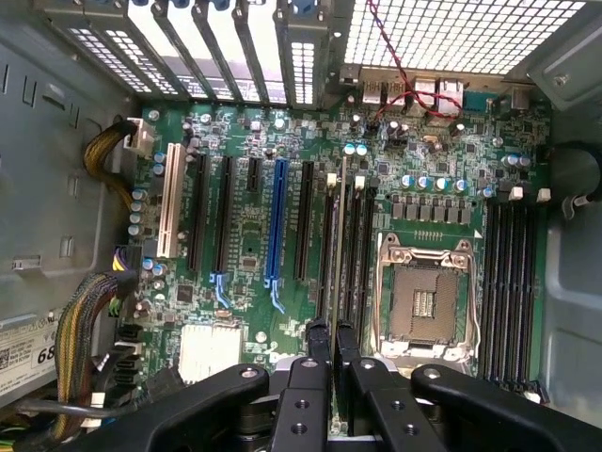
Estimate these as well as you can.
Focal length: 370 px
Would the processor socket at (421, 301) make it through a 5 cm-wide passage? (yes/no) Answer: no
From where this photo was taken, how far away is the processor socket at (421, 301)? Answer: 11.0 in
